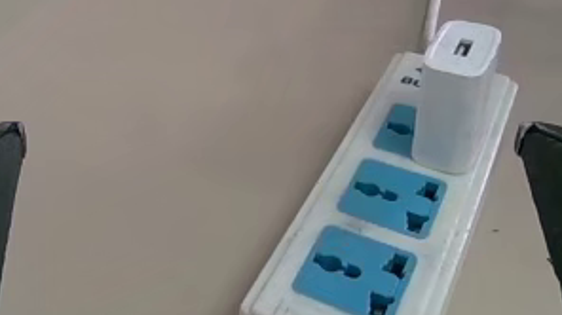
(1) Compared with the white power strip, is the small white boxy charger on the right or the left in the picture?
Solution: right
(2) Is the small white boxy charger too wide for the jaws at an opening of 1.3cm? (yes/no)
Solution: yes
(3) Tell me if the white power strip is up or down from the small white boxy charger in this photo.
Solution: down
